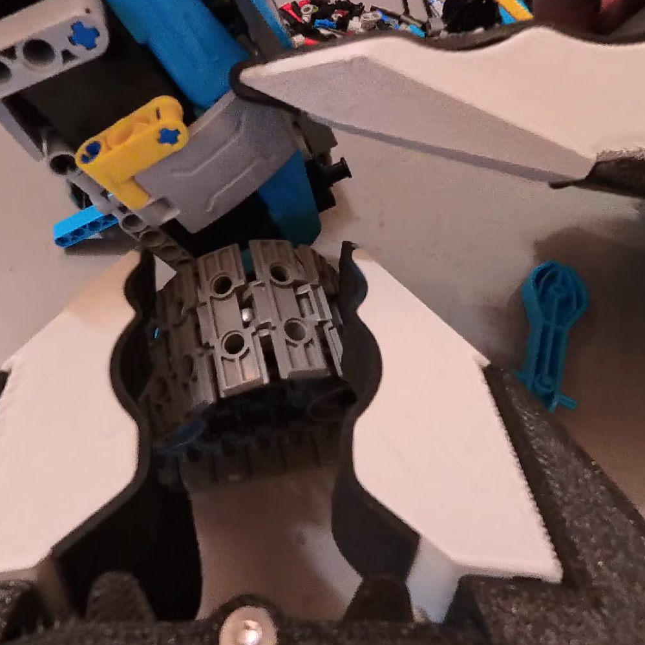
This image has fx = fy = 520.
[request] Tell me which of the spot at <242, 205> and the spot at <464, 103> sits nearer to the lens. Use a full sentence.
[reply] Looking at the spot at <242, 205> and the spot at <464, 103>, the camera sits closer to the spot at <464, 103>.
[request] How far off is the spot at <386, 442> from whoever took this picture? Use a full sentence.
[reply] The estimated depth of the spot at <386, 442> from the camera is 0.081 m.
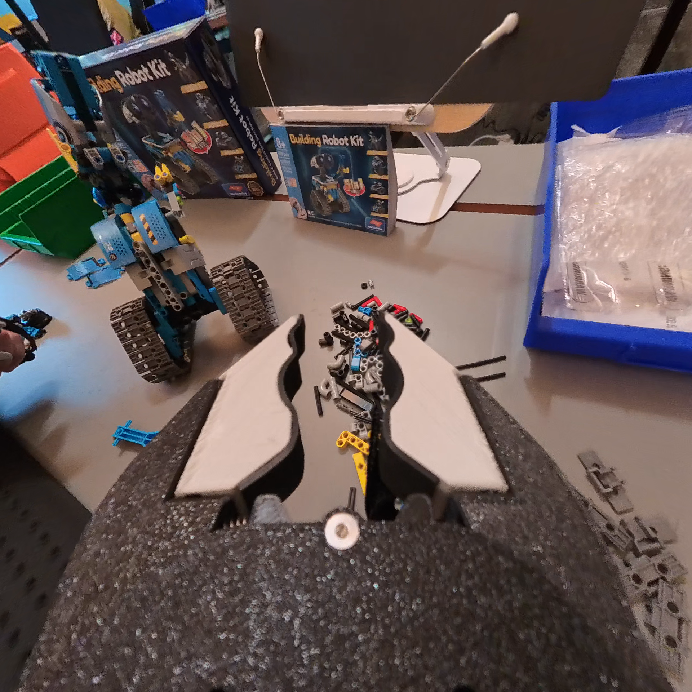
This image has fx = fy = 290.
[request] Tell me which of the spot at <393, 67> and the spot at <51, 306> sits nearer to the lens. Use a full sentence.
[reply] Looking at the spot at <393, 67> and the spot at <51, 306>, the camera sits closer to the spot at <393, 67>.
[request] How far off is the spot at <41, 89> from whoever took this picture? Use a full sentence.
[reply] The estimated depth of the spot at <41, 89> from the camera is 0.224 m.
